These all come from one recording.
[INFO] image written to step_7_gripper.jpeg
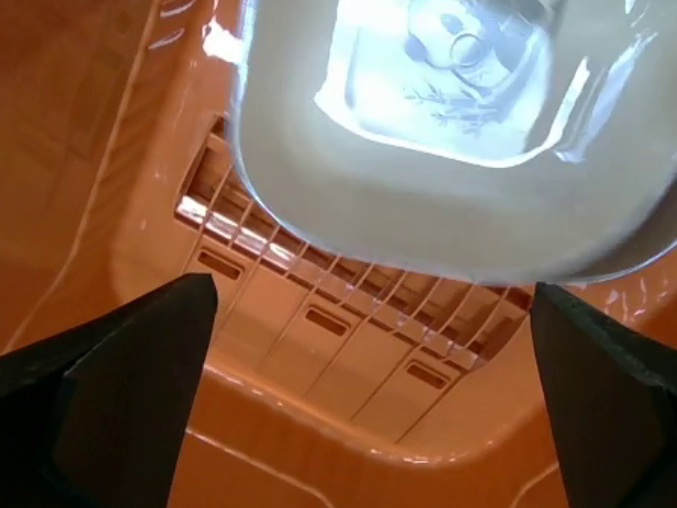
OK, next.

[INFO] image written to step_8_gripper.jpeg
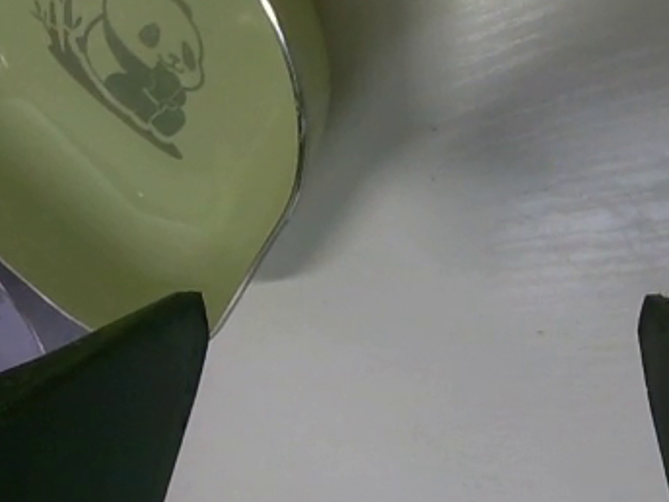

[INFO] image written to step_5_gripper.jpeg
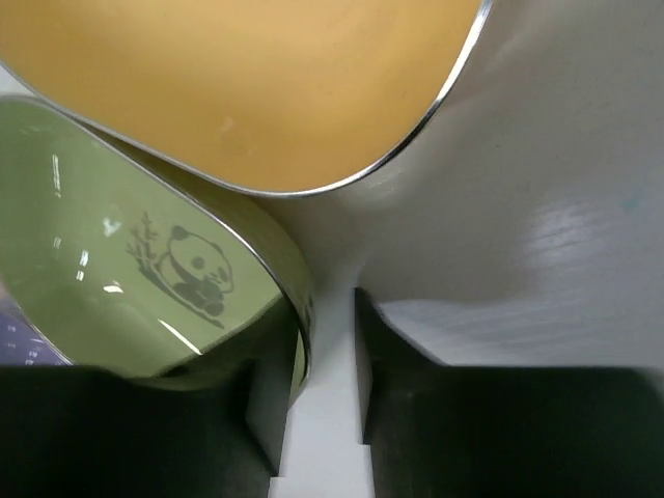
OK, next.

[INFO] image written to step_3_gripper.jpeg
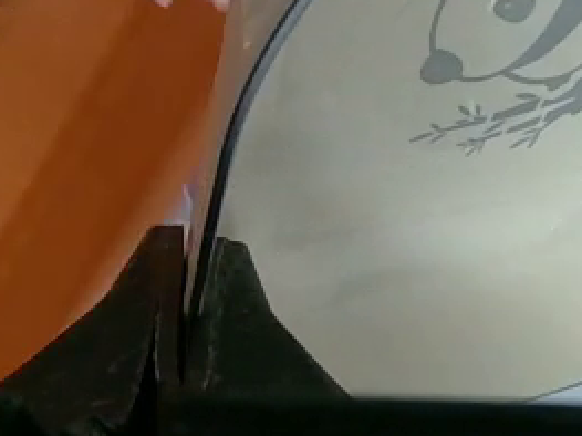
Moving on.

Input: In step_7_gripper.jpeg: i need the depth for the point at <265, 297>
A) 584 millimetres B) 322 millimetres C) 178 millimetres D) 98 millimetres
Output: B
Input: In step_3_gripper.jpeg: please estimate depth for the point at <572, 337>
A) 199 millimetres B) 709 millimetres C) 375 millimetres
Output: A
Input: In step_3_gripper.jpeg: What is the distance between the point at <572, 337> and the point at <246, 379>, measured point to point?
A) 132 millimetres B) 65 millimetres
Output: A
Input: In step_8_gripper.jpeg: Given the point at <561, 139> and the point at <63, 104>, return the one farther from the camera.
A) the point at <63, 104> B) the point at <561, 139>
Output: A
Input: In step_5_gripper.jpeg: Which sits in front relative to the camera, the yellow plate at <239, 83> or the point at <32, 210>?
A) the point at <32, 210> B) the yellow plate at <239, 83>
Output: B
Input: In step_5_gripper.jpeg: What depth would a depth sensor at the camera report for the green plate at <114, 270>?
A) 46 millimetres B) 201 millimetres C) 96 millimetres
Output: B
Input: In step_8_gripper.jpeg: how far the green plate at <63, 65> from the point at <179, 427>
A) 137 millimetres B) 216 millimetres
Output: A
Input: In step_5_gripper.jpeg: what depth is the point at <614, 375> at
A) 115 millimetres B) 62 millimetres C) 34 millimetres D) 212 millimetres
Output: C
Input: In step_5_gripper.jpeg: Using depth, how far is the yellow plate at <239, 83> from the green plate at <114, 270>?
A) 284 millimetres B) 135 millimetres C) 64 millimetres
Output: B
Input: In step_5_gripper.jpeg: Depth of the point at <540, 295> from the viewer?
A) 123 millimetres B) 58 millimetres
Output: A
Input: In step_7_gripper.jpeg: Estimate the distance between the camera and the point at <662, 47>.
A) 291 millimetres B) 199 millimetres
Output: B
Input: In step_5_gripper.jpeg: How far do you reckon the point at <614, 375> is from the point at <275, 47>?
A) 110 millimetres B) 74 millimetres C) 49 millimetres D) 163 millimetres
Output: A
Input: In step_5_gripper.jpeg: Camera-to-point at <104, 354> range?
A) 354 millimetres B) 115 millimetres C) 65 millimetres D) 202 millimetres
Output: D
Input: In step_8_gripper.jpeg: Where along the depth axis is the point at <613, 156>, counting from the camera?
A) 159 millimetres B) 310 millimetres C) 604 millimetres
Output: A
